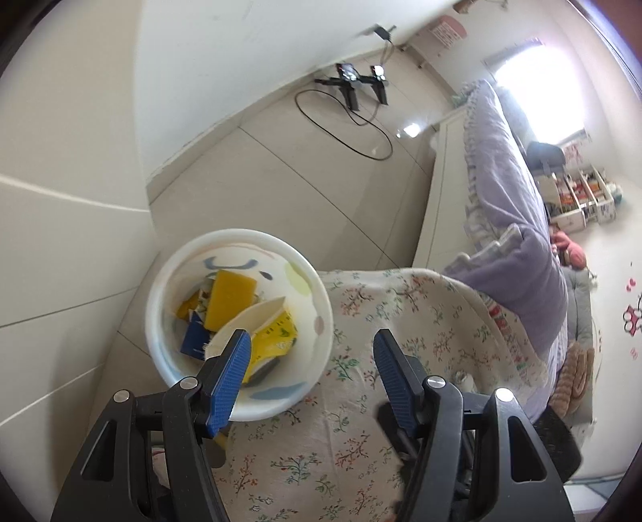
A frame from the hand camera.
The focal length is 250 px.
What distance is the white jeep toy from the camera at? Not in this picture
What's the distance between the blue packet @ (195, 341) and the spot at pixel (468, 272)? 17.0 inches
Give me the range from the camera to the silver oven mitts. Not visible
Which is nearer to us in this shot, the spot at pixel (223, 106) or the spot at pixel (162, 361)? The spot at pixel (162, 361)
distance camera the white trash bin 7.7 inches
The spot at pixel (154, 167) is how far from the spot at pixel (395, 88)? 59.1 inches
